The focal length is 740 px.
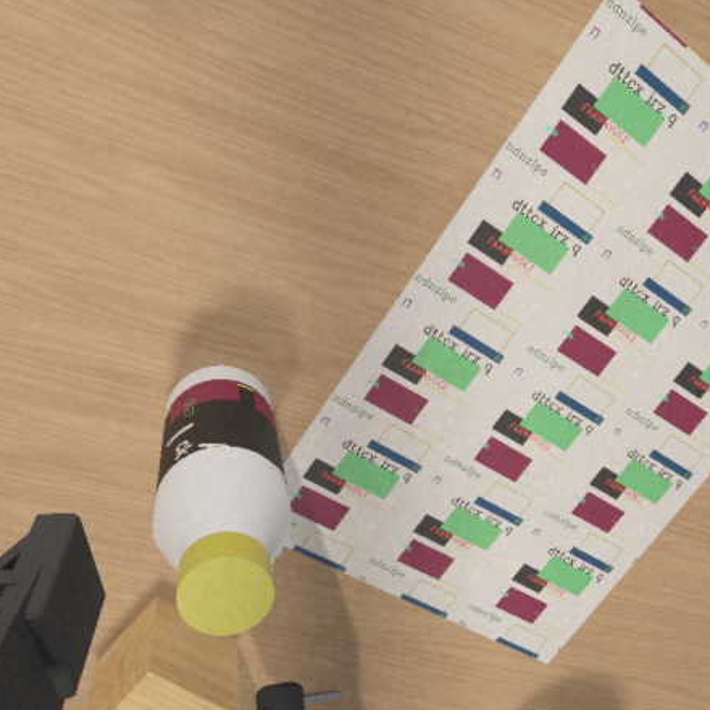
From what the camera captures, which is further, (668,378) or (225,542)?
(668,378)

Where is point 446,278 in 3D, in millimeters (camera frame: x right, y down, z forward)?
(42, -35, 339)

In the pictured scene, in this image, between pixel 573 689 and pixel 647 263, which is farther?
pixel 573 689

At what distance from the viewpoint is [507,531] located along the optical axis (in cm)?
40.1

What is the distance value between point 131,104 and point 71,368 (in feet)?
0.382

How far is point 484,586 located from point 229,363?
0.194 m

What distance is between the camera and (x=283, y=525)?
26.0 cm

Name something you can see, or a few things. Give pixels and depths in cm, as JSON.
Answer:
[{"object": "bottle", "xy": [221, 499], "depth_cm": 24.6}, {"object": "cube", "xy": [162, 694], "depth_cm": 33.4}, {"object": "key", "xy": [286, 702], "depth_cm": 41.4}]

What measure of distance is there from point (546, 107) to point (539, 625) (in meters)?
0.286

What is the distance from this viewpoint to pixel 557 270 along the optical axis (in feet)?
1.141

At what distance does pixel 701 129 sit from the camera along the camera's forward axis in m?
0.335

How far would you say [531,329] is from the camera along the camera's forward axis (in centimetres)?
35.7

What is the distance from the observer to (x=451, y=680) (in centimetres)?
43.4

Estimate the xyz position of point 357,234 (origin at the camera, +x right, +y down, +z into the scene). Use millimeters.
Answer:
(1, -53, 324)

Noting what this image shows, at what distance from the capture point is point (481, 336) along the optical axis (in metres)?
0.354

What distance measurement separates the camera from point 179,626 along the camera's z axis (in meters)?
0.368

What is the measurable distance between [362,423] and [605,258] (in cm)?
13.9
